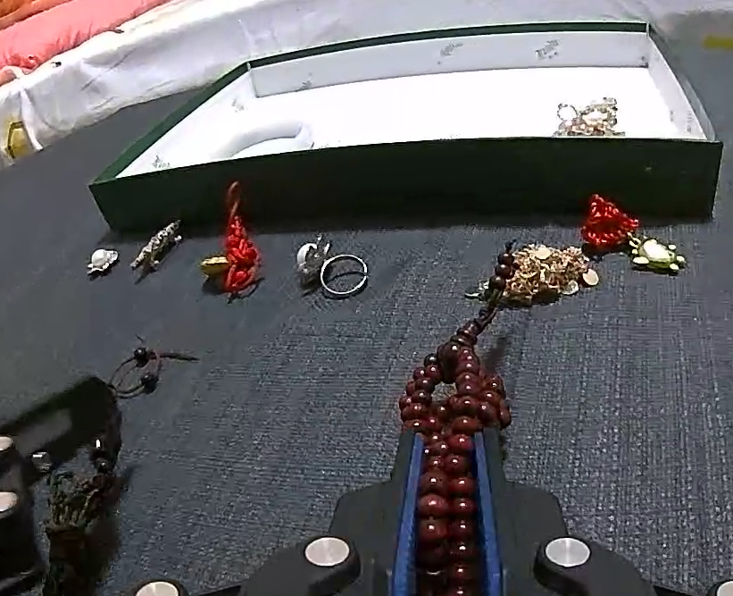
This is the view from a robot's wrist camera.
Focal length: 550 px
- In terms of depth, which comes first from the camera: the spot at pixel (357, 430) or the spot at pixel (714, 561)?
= spot at pixel (714, 561)
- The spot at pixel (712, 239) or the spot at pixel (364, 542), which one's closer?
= spot at pixel (364, 542)
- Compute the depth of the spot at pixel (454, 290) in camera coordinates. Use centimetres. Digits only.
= 19.8
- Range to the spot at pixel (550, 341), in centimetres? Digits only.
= 16.7
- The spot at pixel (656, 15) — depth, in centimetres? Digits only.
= 46.4
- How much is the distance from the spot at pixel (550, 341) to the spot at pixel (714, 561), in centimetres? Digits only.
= 8.7
